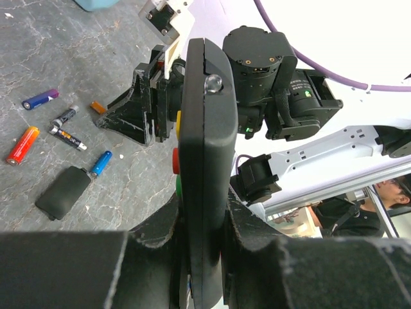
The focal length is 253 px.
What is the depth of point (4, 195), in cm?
21.1
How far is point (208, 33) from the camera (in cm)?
73.2
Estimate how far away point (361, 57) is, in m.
0.68
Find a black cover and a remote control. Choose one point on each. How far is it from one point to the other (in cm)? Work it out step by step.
Black cover: at (63, 191), depth ≈ 25.1 cm
Remote control: at (204, 116), depth ≈ 5.9 cm
Offset in the image plane ≈ 15.3 cm
Depth offset = 25.1 − 5.9 = 19.2 cm
Distance = √(offset in the image plane² + depth offset²) = √(15.3² + 19.2²) = 24.6 cm
